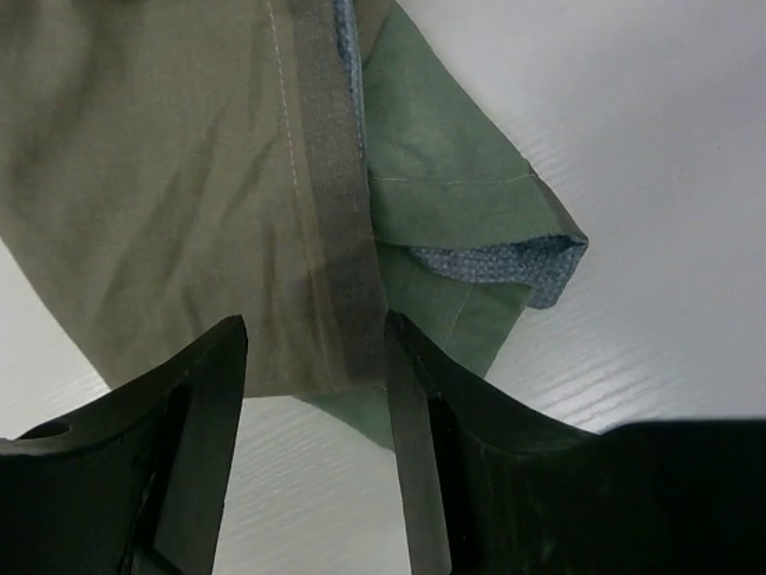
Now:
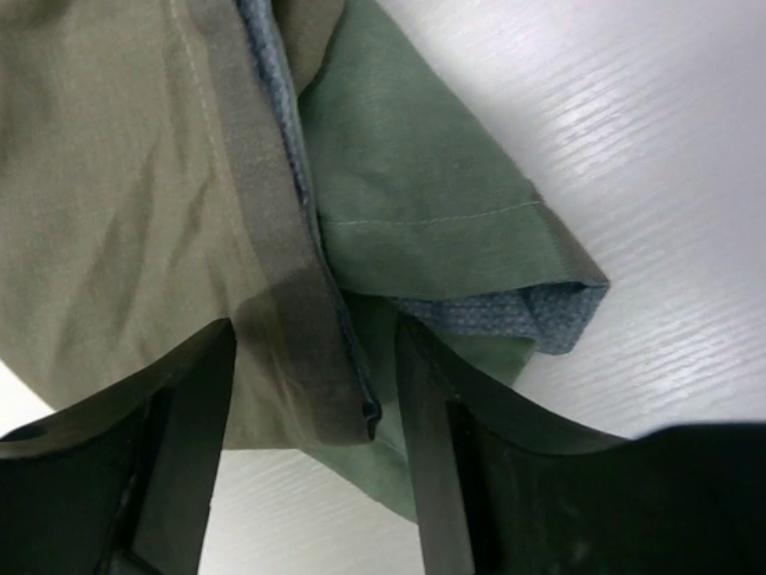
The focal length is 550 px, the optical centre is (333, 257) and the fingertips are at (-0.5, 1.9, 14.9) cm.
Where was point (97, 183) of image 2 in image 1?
[163, 140]
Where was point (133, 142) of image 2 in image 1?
[202, 106]
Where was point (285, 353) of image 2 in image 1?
[326, 293]
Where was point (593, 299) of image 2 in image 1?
[575, 257]
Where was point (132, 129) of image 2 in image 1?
[202, 95]
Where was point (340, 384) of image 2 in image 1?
[375, 320]
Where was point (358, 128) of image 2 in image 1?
[395, 107]
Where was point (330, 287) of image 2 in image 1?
[375, 230]
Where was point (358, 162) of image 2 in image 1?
[395, 134]
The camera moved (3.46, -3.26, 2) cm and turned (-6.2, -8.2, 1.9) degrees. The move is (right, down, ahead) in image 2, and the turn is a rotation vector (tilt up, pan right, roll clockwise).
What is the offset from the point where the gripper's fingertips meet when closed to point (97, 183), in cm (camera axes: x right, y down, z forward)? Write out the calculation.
Match in image 1: (163, 140)
Lens distortion: small
Without the rotation = (163, 140) rotated by (6.2, 8.2, -1.9) degrees = (238, 86)
Parallax in x = 238 - 97 = 141 px
Pixels from centre = 238 - 333 = -95 px
Depth = (focal length × move right - pixels from centre × move ahead) / parallax = (550 × 3.46 - (-95) × 2) / 141 = (1903 - (-190)) / 141 = 2093 / 141 = 14.8 cm
Right of the camera = (x - centre x) × depth / focal length = (97 - 333) × 14.8 / 550 = -6.4 cm
Down from the camera = (y - centre y) × depth / focal length = (183 - 257) × 14.8 / 550 = -2.0 cm
Offset = (right, down, depth) - fingertips = (-6.4, -2.0, 14.8) - (-0.5, 1.9, 14.9) = (-5.9, -3.9, -0.1) cm
Would the fingertips close on that exact spot? no
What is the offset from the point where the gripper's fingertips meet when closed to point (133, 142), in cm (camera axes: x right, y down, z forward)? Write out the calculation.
Match in image 1: (202, 106)
Lens distortion: small
Without the rotation = (202, 106) rotated by (6.2, 8.2, -1.9) degrees = (274, 48)
Parallax in x = 274 - 133 = 141 px
Pixels from centre = 274 - 333 = -59 px
Depth = (focal length × move right - pixels from centre × move ahead) / parallax = (550 × 3.46 - (-59) × 2) / 141 = (1903 - (-118)) / 141 = 2021 / 141 = 14.3 cm
Right of the camera = (x - centre x) × depth / focal length = (133 - 333) × 14.3 / 550 = -5.2 cm
Down from the camera = (y - centre y) × depth / focal length = (142 - 257) × 14.3 / 550 = -3.0 cm
Offset = (right, down, depth) - fingertips = (-5.2, -3.0, 14.3) - (-0.5, 1.9, 14.9) = (-4.7, -4.9, -0.6) cm
Would the fingertips close on that exact spot? no
